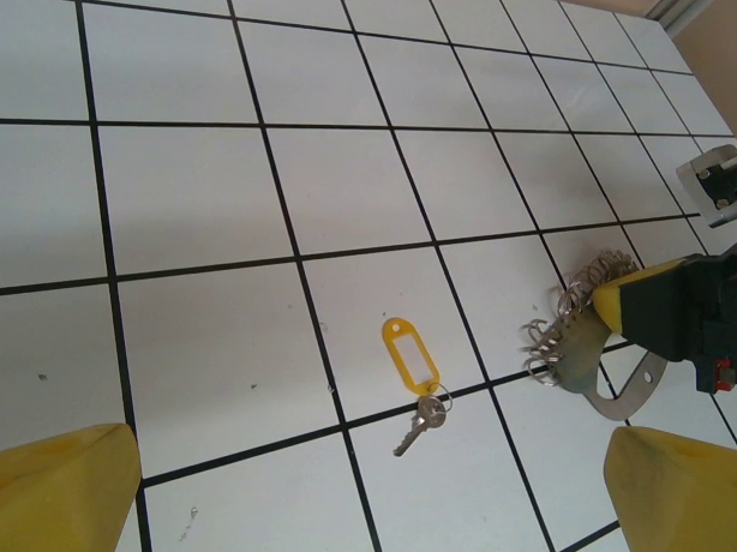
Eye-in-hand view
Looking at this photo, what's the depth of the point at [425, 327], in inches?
roughly 11.7 in
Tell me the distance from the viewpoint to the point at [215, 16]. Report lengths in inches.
roughly 13.5 in
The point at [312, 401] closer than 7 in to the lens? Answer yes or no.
no
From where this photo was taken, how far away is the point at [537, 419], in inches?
roughly 11.7 in
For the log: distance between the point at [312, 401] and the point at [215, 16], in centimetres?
roughly 28.4 cm
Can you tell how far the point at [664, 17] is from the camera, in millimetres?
roughly 680 mm
